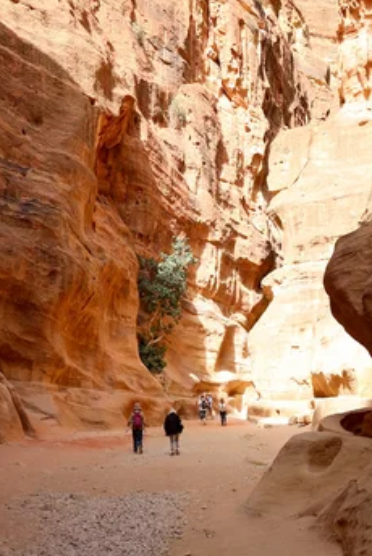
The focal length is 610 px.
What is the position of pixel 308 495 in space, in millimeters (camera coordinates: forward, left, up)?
(7138, -1438, -2559)

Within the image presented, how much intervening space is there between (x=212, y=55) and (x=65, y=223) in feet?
94.0

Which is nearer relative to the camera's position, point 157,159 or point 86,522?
point 86,522

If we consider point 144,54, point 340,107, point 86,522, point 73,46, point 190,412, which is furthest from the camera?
point 340,107

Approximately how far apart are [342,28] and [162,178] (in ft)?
63.9

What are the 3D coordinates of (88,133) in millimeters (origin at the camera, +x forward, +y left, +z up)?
(23226, 3650, 5412)

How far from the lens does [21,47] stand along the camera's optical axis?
70.4 feet

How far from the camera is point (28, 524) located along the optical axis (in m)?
7.01

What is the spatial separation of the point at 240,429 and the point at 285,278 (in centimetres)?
1685

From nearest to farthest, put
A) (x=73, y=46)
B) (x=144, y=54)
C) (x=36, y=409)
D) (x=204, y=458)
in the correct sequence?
(x=204, y=458) → (x=36, y=409) → (x=73, y=46) → (x=144, y=54)

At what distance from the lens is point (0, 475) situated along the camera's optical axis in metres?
9.52

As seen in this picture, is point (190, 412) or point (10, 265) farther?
point (190, 412)

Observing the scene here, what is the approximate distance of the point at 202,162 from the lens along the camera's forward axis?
38145 millimetres

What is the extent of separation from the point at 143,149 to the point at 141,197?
97.0 inches

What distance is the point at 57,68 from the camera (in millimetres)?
22596

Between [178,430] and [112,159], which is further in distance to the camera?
[112,159]

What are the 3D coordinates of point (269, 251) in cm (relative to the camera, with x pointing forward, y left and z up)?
(4275, -583, 185)

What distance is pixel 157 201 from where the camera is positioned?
32990 millimetres

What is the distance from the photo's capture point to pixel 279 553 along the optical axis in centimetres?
559

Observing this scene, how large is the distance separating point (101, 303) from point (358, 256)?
14947 mm

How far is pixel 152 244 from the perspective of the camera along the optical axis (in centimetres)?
3320

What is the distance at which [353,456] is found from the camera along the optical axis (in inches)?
291

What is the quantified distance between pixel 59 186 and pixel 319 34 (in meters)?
68.9
